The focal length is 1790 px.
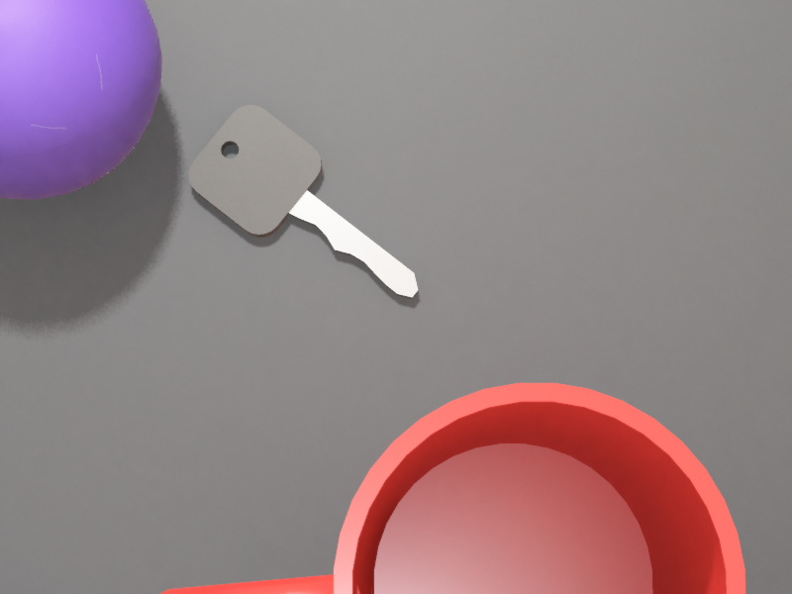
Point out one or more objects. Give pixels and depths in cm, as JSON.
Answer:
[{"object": "key", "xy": [281, 190], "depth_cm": 39.4}]

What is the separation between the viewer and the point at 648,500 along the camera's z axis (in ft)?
1.133

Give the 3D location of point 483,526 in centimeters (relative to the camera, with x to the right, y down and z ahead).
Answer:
(1.9, 4.9, 38.2)

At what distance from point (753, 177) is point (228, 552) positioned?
0.465ft

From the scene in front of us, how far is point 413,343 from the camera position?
0.392 m

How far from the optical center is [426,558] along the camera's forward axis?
0.381m

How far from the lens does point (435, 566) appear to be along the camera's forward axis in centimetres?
38.0

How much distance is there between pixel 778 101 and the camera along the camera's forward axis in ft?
1.306

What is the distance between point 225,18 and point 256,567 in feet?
0.404

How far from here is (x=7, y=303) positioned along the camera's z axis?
395mm

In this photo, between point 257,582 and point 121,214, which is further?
point 121,214

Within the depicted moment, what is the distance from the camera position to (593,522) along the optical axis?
1.250 feet

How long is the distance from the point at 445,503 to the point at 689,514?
8.7 cm

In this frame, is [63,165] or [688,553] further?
[63,165]

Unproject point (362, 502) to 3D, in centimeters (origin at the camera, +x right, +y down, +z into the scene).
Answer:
(-0.5, 3.3, 28.5)

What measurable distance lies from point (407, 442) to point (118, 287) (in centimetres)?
12.8

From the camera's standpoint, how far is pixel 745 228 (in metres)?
0.394
